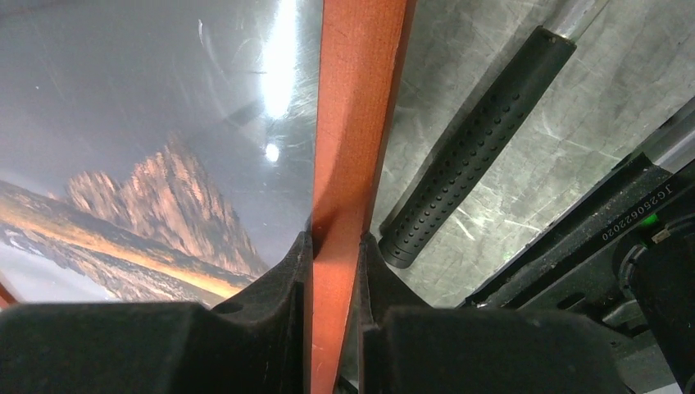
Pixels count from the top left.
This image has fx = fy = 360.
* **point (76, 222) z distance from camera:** 245mm
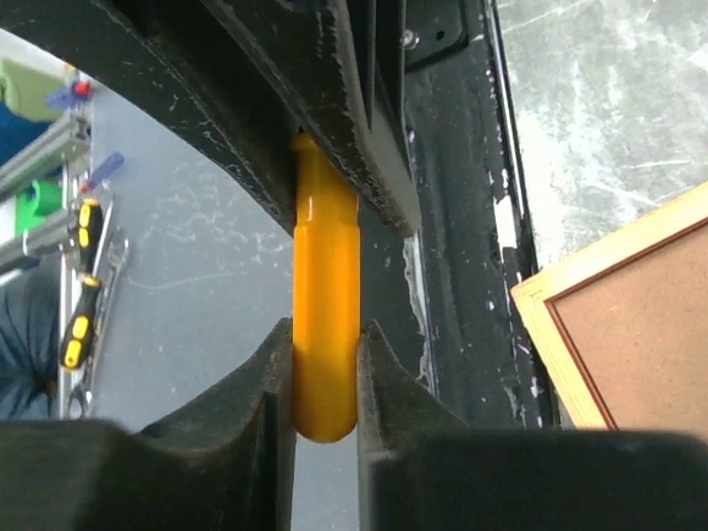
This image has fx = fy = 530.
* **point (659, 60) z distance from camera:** 265mm
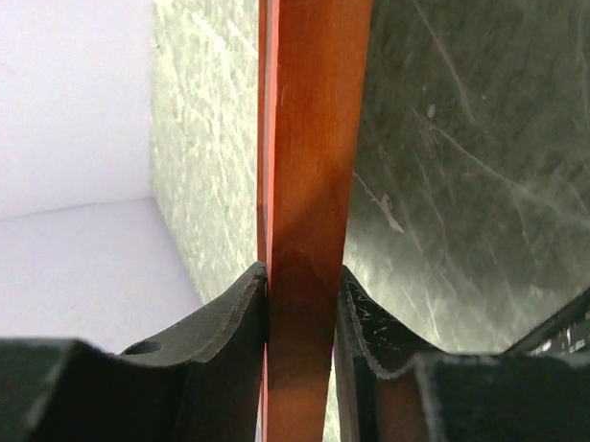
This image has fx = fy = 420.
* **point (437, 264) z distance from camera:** 278mm
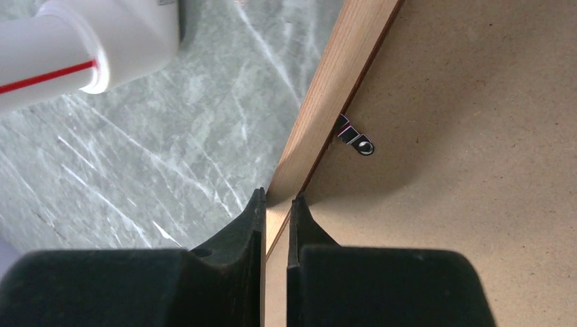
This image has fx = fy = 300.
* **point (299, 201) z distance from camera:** 127mm
